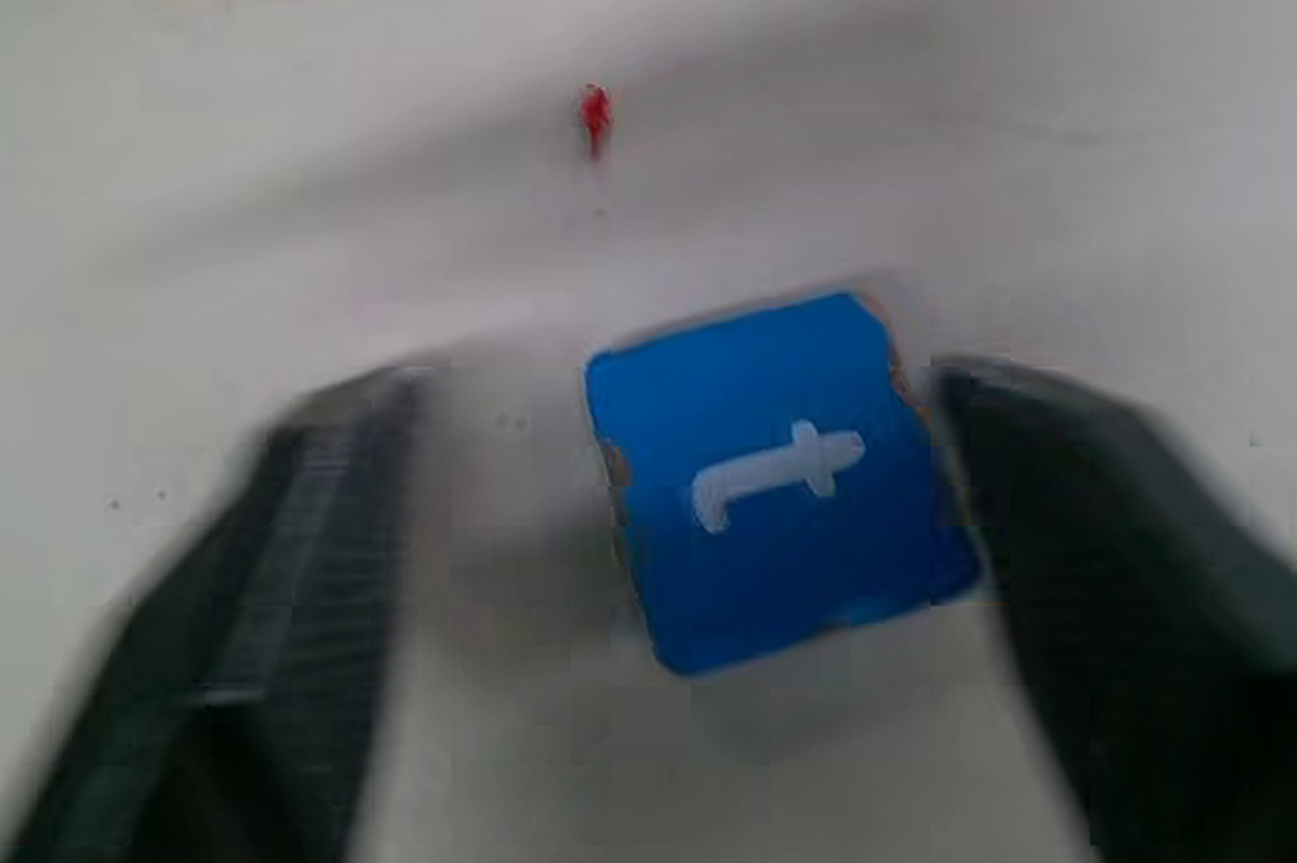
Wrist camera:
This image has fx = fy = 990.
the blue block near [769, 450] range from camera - 3.9 inches.
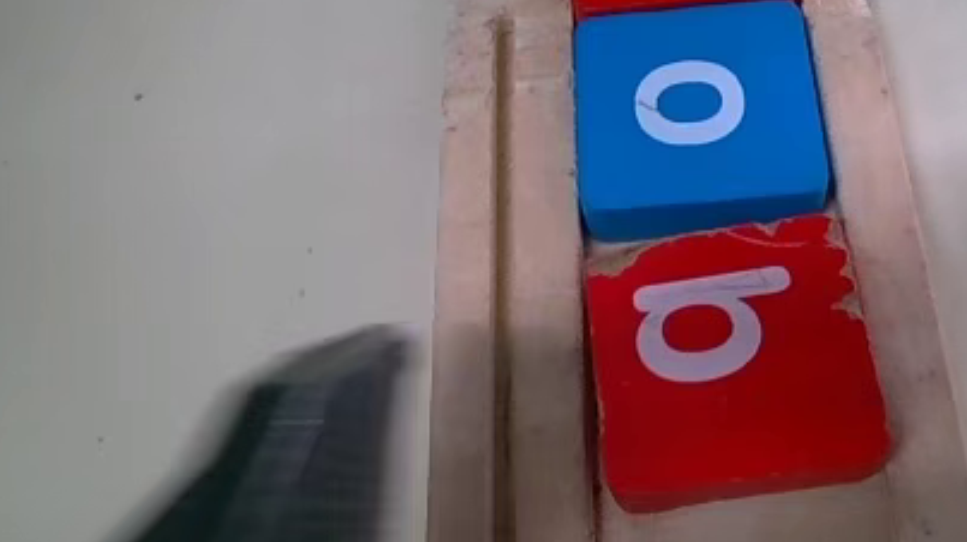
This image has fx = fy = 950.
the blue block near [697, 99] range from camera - 5.0 inches.
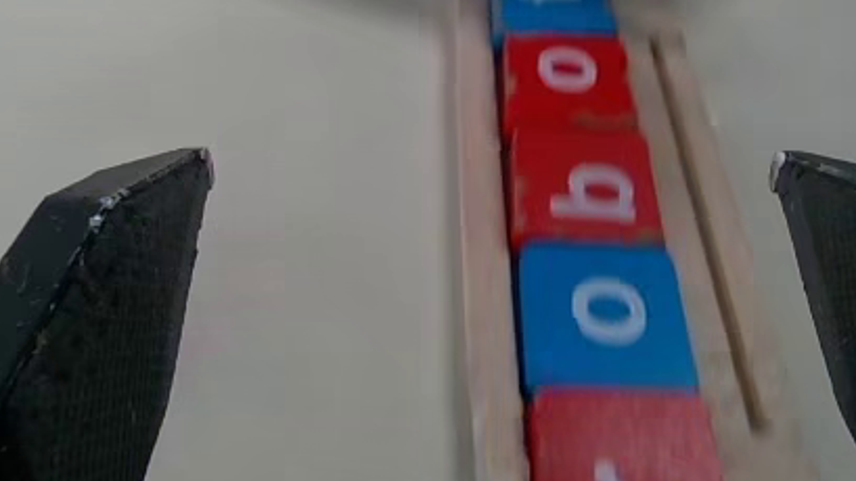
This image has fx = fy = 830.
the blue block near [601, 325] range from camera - 5.6 inches.
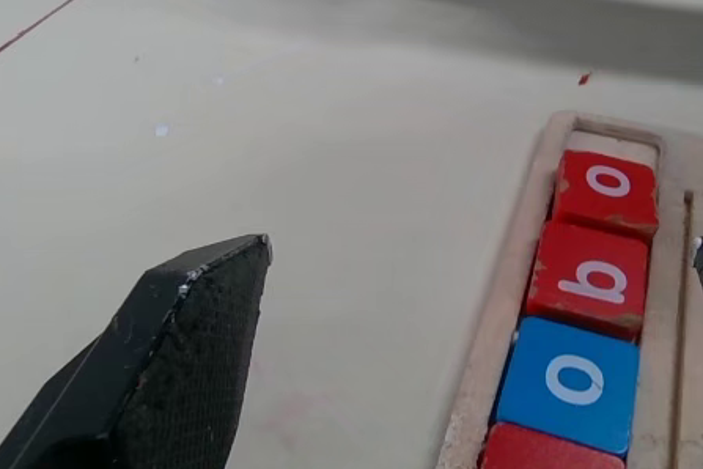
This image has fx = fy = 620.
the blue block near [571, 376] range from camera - 6.0 inches.
